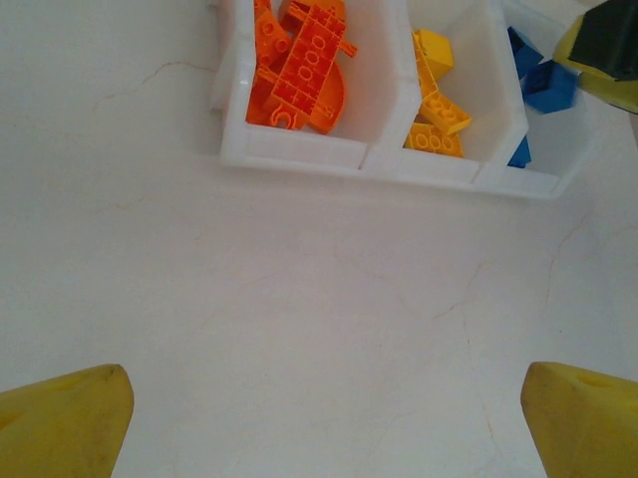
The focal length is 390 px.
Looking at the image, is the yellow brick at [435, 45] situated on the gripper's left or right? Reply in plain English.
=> Pretty sure it's right.
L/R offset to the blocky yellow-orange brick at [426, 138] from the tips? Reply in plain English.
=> 3.6 inches right, approximately.
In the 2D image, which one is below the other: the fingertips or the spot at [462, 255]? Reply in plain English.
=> The fingertips appear below the spot at [462, 255] in the 2D image.
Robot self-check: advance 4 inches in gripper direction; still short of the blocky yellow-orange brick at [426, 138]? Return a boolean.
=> true
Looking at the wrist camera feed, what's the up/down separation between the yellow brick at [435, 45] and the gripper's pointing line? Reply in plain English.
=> 3.1 inches up in the tool frame.
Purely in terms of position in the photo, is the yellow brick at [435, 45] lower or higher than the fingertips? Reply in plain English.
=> In the photo, the yellow brick at [435, 45] appears higher than the fingertips.
